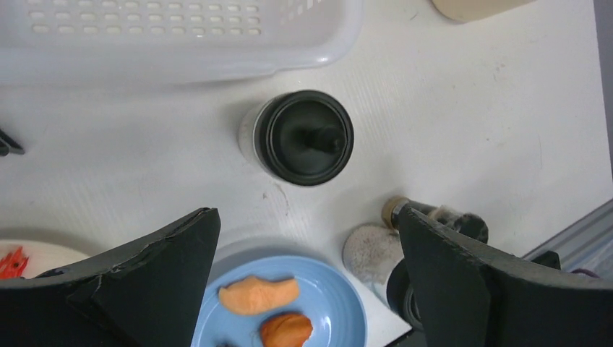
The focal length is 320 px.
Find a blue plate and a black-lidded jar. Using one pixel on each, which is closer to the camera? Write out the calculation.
Blue plate: pixel (328, 303), depth ≈ 33.7 cm
Black-lidded jar: pixel (296, 129), depth ≈ 19.0 cm
Compare the depths: 19.0 < 33.7
Answer: black-lidded jar
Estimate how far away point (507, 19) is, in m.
0.377
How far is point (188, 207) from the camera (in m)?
0.284
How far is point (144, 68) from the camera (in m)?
0.168
